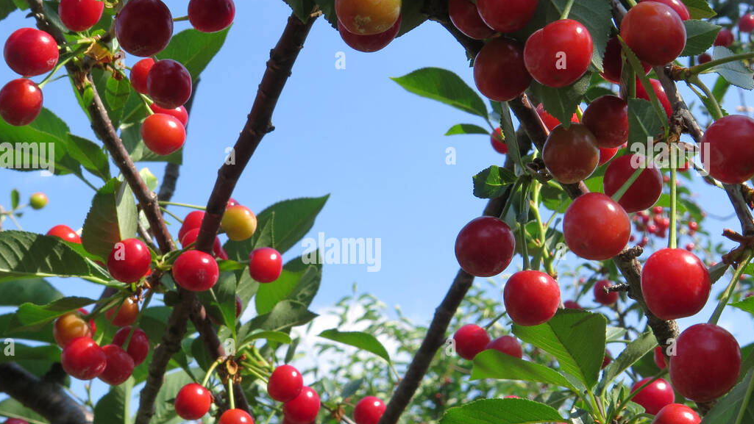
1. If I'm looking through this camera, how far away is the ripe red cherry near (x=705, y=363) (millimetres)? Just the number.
267
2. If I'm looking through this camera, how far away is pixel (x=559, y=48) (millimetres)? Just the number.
255
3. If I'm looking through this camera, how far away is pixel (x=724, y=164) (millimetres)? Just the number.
257
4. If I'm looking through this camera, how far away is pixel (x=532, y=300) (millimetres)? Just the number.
314
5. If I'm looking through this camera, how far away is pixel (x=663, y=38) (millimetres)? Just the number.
258
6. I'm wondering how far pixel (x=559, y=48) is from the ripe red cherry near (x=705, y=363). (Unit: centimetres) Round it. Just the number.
9
